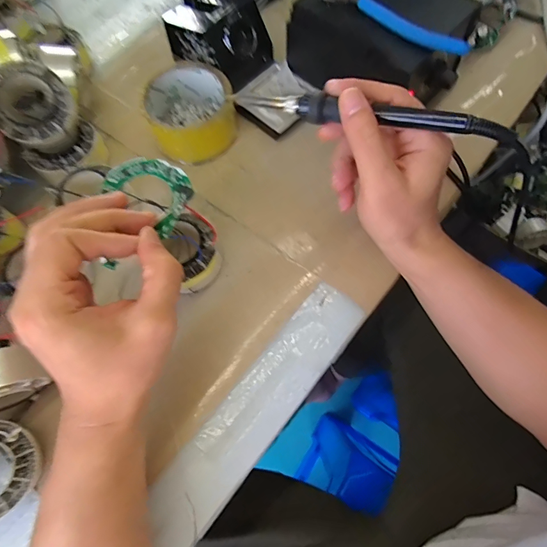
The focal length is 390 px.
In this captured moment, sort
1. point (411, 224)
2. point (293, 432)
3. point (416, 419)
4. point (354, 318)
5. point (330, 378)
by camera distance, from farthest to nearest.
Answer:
point (293, 432) → point (330, 378) → point (416, 419) → point (354, 318) → point (411, 224)

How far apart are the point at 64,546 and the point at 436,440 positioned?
1.381ft

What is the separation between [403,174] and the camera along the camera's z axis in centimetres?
26.3

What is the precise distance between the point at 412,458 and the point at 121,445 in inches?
15.58

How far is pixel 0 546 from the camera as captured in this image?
29.1 centimetres

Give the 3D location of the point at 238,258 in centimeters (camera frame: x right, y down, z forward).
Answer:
(-3.2, -1.4, 36.3)

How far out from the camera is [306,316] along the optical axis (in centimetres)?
34.0

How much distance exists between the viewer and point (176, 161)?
401 millimetres

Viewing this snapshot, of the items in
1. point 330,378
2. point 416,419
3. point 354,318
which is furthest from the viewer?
point 330,378

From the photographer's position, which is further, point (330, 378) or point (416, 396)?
point (330, 378)

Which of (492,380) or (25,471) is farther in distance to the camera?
(492,380)

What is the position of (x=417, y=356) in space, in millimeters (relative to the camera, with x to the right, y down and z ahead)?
(200, 114, 540)

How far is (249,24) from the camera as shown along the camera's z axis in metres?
0.375

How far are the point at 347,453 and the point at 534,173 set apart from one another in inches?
26.56

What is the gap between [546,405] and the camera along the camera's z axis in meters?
0.328

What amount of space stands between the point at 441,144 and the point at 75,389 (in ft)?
0.903

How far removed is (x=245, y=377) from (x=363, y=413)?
79.5cm

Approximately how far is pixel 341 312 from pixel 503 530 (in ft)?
0.925

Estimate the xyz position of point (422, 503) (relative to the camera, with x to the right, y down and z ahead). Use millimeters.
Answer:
(178, 274, 467)

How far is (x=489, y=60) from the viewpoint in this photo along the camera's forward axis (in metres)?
0.426

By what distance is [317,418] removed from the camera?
40.86 inches

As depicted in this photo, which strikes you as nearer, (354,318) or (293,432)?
(354,318)

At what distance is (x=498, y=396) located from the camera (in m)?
0.358
